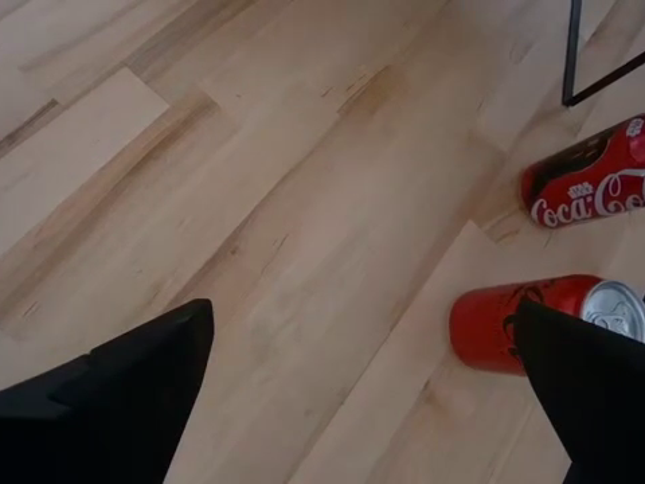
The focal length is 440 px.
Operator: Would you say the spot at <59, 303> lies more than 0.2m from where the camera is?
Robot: yep
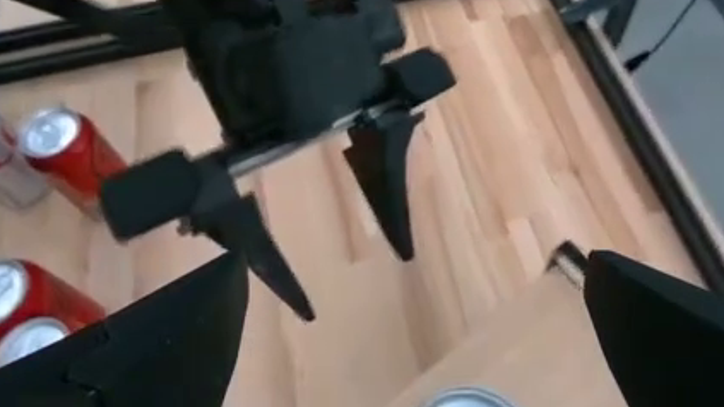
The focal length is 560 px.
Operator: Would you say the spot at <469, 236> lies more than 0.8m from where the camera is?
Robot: nope
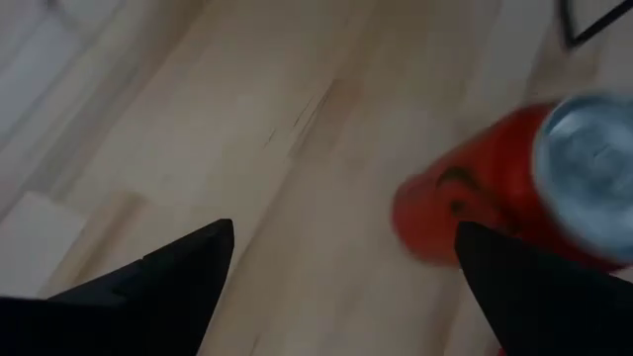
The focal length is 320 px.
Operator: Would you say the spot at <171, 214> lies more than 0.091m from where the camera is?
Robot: yep
